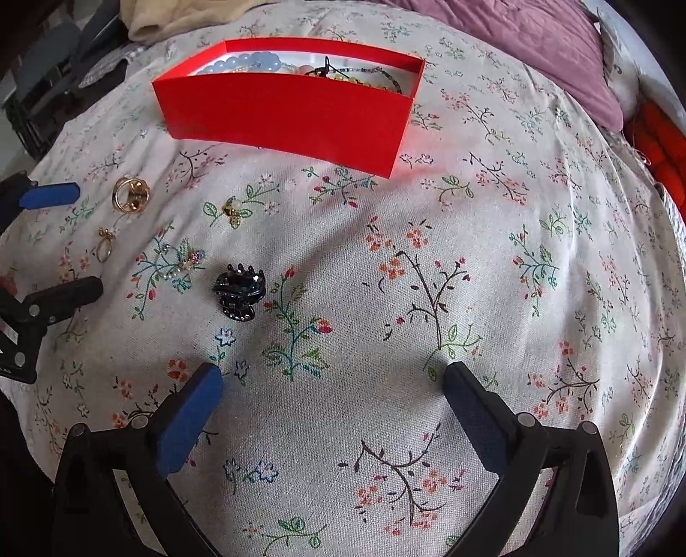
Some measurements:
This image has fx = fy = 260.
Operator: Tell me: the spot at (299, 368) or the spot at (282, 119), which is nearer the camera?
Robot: Of the spot at (299, 368) and the spot at (282, 119), nearest the camera position is the spot at (299, 368).
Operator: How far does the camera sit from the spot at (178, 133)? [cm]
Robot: The depth of the spot at (178, 133) is 15.5 cm.
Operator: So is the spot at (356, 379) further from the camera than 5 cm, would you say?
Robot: Yes.
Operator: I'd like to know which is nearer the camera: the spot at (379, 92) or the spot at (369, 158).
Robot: Comparing the spot at (379, 92) and the spot at (369, 158), the smaller distance from the camera belongs to the spot at (379, 92).
